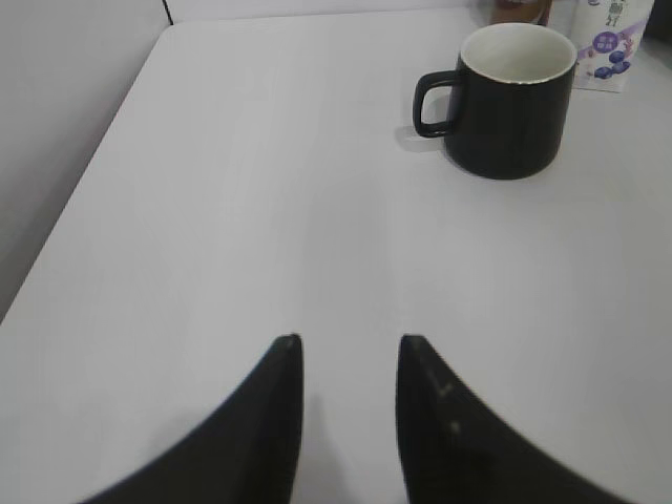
(1) Which one's further back, the spot at pixel <496, 408> or the spot at pixel <597, 137>?
A) the spot at pixel <496, 408>
B) the spot at pixel <597, 137>
Solution: B) the spot at pixel <597, 137>
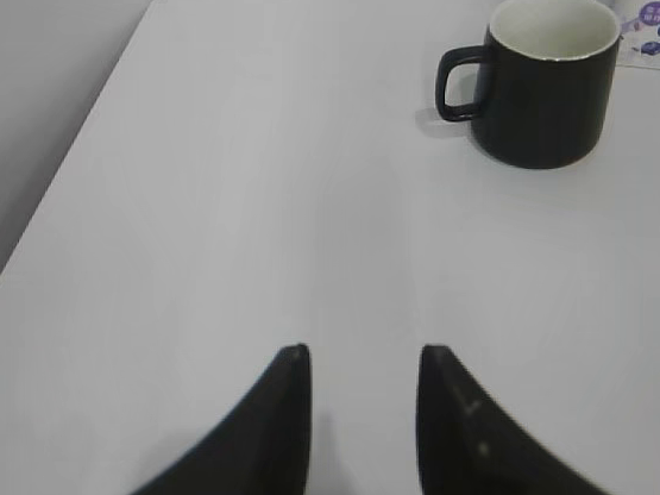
(2) Which one's further back, the spot at pixel <376, 211> or the spot at pixel <290, 401>?
A) the spot at pixel <290, 401>
B) the spot at pixel <376, 211>
Solution: B) the spot at pixel <376, 211>
